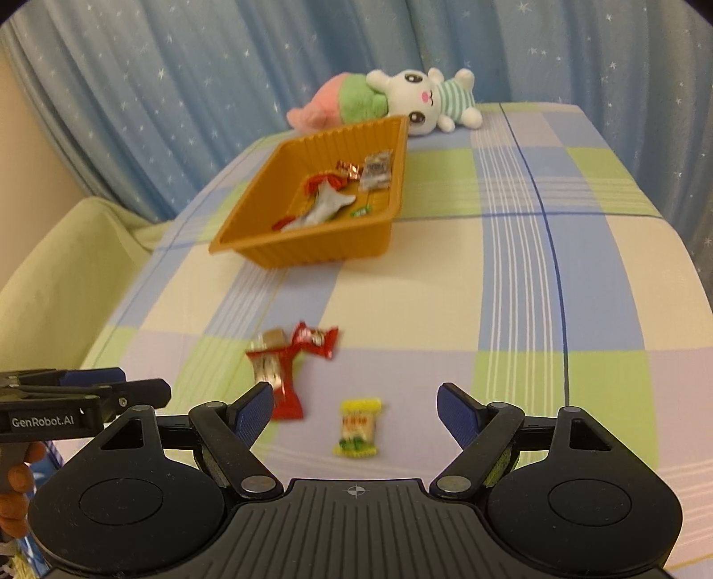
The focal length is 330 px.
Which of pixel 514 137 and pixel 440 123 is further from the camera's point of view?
pixel 440 123

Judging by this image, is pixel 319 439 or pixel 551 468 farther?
pixel 319 439

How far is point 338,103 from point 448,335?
44.1cm

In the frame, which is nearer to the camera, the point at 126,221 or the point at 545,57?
the point at 545,57

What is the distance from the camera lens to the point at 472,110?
0.47 m

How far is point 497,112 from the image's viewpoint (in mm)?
519

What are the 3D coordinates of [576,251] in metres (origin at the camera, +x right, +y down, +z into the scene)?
(0.217, -0.055, 0.272)

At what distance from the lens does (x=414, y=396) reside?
0.793 ft

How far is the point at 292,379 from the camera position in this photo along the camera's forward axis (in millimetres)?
285

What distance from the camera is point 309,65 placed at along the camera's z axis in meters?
0.66

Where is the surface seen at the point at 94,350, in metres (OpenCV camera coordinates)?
(-0.432, 0.070, 0.426)

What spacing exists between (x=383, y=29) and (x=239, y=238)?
53.6 centimetres

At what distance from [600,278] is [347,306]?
24.6 cm

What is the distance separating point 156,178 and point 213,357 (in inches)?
43.88

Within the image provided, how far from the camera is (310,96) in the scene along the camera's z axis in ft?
2.36

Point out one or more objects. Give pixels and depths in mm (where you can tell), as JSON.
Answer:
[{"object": "pale green covered seat", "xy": [58, 276]}, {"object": "white rabbit", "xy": [428, 96], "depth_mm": 459}, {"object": "yellow packet", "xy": [359, 428], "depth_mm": 226}, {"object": "small red packet", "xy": [317, 341], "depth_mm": 286}, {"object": "long red packet", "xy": [276, 388]}, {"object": "clear-wrapped brown biscuit", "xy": [268, 339]}]

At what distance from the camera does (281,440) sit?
0.25 metres

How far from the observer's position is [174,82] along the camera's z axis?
2.338 ft
